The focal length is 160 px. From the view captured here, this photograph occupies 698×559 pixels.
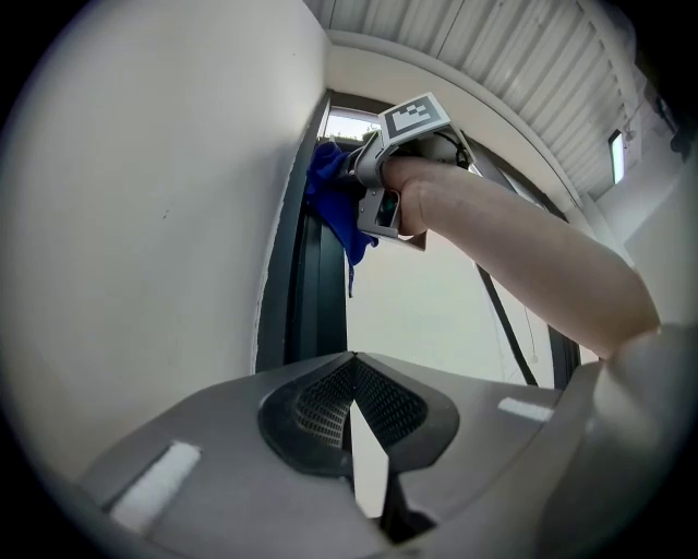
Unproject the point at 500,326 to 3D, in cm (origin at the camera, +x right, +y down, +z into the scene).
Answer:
(38.7, 13.3, 33.0)

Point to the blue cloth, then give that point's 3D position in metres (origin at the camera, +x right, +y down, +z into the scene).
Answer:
(333, 202), at (-0.025, -0.104, 0.222)

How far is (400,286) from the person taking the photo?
31.8cm

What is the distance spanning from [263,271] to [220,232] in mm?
88

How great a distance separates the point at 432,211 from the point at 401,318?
0.212 metres

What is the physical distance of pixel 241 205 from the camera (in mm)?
117

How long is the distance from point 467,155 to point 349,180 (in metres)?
0.139

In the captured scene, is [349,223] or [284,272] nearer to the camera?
[284,272]

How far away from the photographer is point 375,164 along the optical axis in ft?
0.451

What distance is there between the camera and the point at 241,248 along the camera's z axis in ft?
0.416

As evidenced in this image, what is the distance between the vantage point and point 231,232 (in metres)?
0.107

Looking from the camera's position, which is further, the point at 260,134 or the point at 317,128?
the point at 317,128

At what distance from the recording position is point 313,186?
219 millimetres

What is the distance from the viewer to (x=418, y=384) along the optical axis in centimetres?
6.6

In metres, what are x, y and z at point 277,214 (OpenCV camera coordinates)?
(-0.103, -0.087, 0.215)

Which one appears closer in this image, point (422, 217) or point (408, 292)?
point (422, 217)

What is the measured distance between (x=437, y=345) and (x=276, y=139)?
42.3 centimetres

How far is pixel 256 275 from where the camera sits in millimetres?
165
